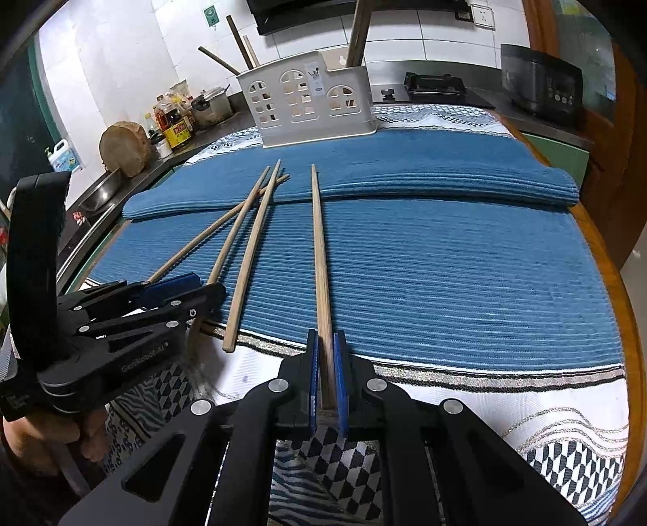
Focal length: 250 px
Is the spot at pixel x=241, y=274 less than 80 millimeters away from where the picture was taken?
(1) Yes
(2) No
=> 2
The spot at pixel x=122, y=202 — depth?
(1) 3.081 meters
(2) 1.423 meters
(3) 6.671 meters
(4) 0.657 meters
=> 4
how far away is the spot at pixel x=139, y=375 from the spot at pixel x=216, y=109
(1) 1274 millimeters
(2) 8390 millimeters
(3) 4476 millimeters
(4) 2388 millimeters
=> 1
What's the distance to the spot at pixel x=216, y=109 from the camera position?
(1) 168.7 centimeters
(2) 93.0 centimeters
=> 2
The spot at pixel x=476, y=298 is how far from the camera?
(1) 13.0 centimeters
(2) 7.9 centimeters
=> 1
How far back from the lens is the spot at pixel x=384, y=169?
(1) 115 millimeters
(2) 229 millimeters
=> 2
